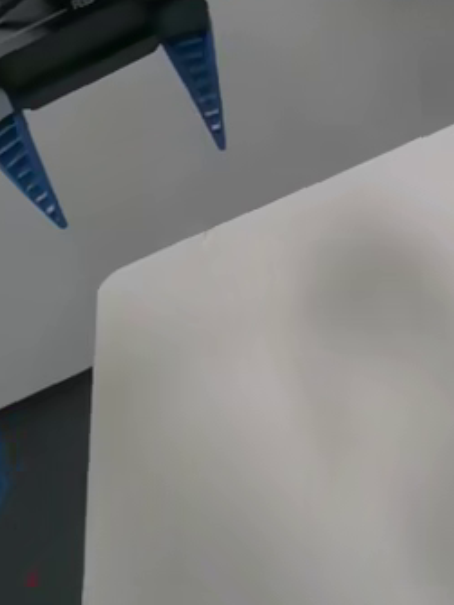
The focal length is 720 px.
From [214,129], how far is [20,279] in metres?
1.501

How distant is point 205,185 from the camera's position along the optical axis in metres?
1.786

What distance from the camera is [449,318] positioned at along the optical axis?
668mm

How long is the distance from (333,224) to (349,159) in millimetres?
1008

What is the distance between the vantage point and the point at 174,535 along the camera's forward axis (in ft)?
1.973

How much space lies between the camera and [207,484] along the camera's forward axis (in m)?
0.631

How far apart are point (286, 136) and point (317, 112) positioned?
96mm

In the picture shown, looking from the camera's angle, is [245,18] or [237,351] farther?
[245,18]

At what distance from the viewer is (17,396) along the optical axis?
2.041 metres

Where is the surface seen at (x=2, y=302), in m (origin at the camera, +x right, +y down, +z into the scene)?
(-0.573, -0.003, 1.864)

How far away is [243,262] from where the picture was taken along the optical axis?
0.884m

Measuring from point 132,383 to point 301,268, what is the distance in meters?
0.231

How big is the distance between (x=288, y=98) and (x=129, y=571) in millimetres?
1337

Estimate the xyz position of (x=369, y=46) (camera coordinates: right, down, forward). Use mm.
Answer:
(344, -620, 1658)

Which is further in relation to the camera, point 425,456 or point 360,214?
point 360,214

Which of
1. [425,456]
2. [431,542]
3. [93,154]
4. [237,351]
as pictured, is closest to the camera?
[431,542]

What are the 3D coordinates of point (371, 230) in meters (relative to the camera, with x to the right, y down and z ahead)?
(0.170, -0.086, 0.828)

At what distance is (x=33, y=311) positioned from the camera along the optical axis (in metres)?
1.896

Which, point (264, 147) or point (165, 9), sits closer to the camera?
point (165, 9)

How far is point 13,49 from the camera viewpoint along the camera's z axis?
41.7cm

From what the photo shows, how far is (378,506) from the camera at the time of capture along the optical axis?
0.551 meters

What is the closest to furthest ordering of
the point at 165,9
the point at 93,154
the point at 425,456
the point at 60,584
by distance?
the point at 165,9, the point at 425,456, the point at 60,584, the point at 93,154

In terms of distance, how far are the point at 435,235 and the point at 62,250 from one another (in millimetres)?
1225
